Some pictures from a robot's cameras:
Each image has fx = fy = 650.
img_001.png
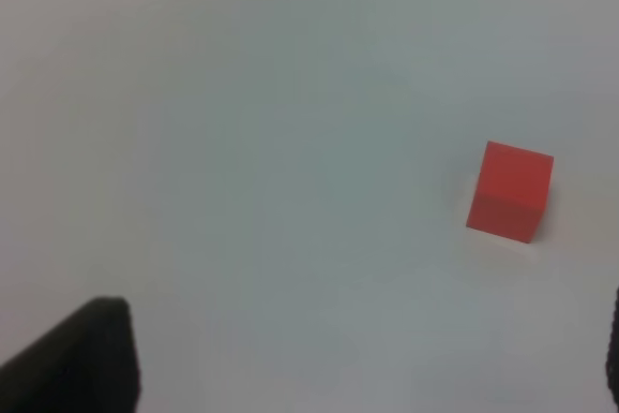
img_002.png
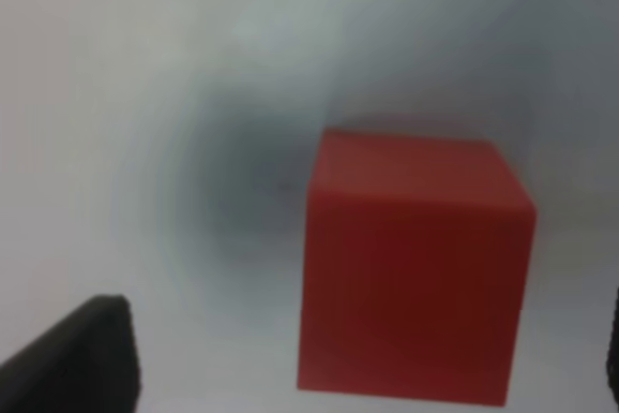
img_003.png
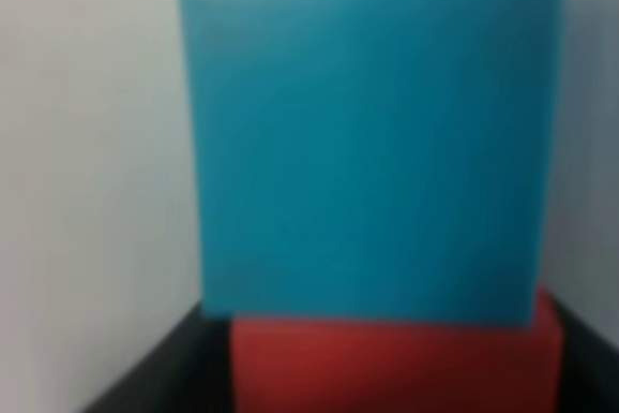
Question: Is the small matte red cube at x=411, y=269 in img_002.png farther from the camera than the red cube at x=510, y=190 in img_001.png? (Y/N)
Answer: N.

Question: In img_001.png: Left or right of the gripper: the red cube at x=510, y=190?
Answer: right

